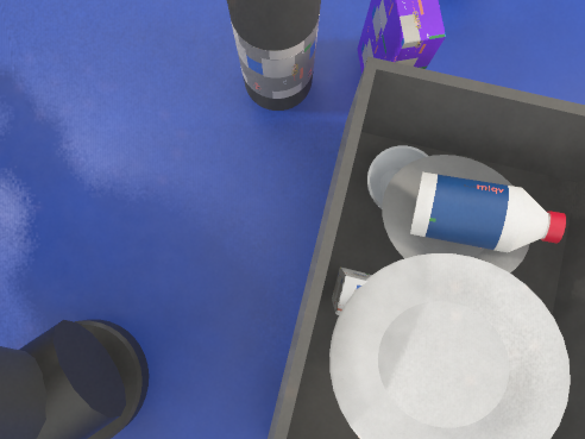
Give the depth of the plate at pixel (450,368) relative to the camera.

approximately 44.0 cm

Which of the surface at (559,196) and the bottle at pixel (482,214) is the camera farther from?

the surface at (559,196)

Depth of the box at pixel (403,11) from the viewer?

approximately 43.7 cm

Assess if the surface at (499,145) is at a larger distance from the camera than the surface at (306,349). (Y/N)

Y

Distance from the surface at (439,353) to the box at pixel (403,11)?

approximately 31.5 cm

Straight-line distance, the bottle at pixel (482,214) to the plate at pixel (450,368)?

approximately 14.7 cm

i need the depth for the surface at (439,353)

approximately 44.9 cm

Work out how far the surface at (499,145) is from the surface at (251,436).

approximately 43.7 cm

